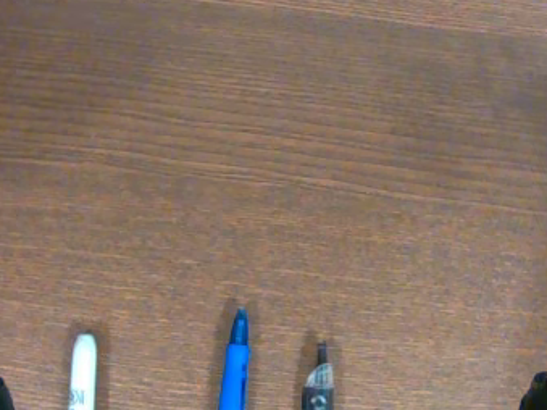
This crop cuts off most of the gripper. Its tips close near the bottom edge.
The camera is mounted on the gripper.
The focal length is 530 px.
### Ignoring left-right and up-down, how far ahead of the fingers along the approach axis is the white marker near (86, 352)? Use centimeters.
about 12.0 centimeters

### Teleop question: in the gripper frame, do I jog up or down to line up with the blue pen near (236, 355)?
down

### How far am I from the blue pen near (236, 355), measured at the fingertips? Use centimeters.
about 15.3 centimeters

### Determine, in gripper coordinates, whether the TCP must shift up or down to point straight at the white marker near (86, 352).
down

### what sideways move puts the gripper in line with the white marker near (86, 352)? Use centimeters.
left by 8.8 centimeters

